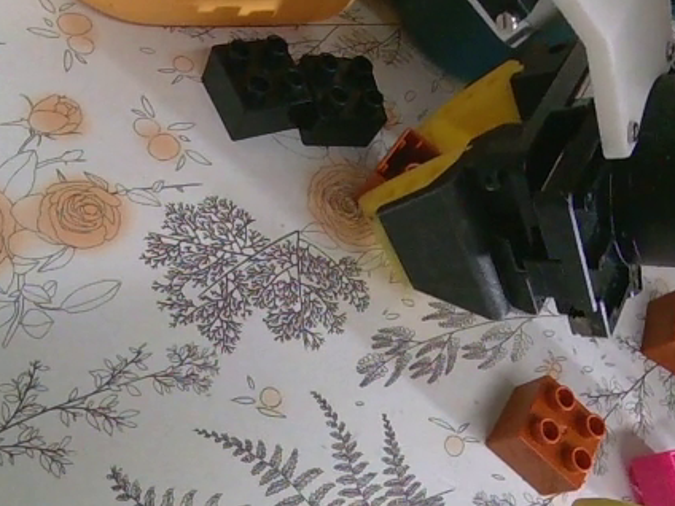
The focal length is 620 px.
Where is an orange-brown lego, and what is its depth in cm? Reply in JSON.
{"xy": [546, 435], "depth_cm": 22.7}
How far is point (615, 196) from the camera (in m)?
0.174
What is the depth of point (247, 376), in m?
0.212
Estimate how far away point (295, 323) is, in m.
0.226
